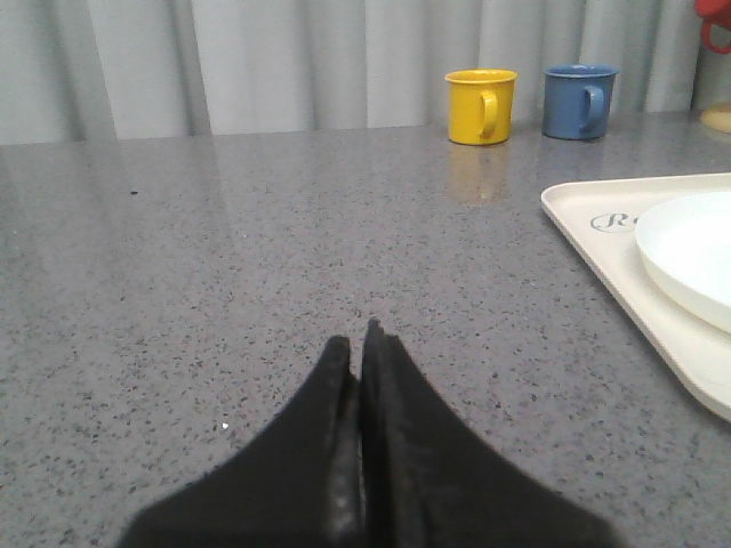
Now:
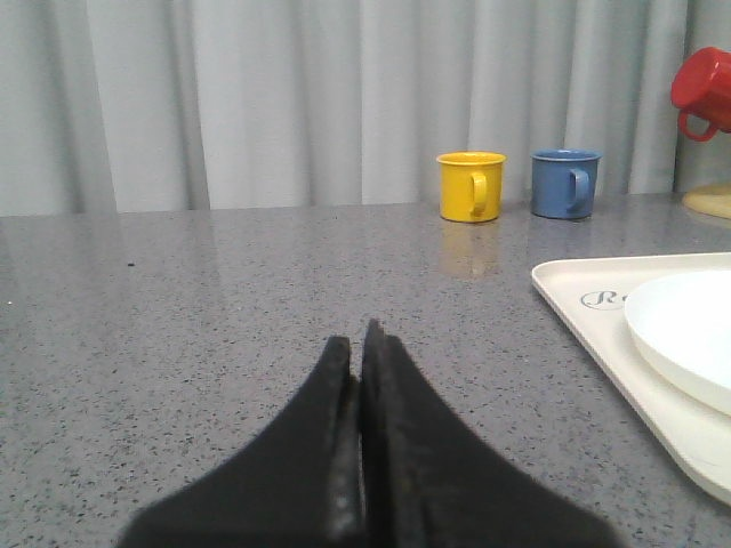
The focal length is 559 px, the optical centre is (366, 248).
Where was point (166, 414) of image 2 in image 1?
[175, 340]
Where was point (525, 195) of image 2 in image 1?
[537, 115]
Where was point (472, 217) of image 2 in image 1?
[481, 139]
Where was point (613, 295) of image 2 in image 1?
[624, 217]
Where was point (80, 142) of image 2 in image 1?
[74, 65]
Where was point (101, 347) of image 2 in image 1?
[108, 275]
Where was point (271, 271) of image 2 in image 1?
[275, 197]
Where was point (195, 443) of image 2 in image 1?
[205, 367]
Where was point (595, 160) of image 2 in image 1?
[611, 76]
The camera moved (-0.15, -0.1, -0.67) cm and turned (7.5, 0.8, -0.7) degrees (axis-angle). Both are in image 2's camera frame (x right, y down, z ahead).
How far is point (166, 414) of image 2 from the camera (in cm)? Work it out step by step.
Same point in image 1: (175, 340)
Lens distortion: small
Without the rotation = (175, 340) rotated by (-7.5, -0.8, 0.7) degrees = (159, 415)
Shift in x = 159 − 166 = -7 px, too small to triangulate
Estimated depth ≈ 29.3 cm
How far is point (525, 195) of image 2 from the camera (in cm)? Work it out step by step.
Same point in image 1: (537, 115)
Lens distortion: small
Without the rotation = (537, 115) rotated by (-7.5, -0.8, 0.7) degrees = (526, 193)
Shift in y = 193 − 195 = -2 px, too small to triangulate
Estimated depth ≈ 73.2 cm
